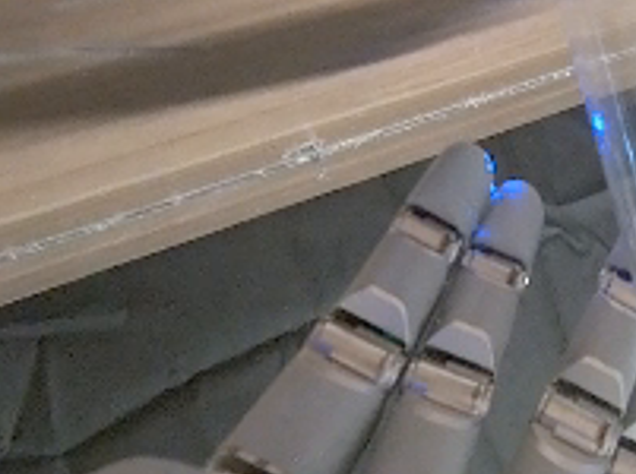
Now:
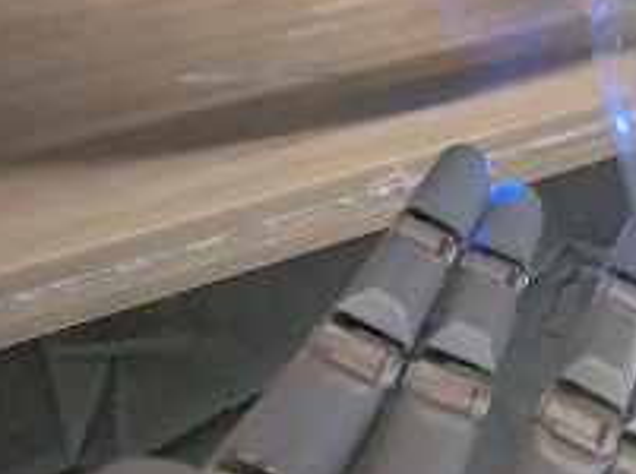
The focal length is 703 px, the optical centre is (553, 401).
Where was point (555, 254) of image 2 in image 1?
hidden
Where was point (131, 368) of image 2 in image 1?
[62, 350]
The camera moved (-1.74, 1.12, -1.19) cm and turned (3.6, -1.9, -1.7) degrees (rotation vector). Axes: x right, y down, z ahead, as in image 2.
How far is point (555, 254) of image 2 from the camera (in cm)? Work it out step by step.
Same point in image 1: hidden, so can't triangulate
Estimated depth ~ 62.3 cm
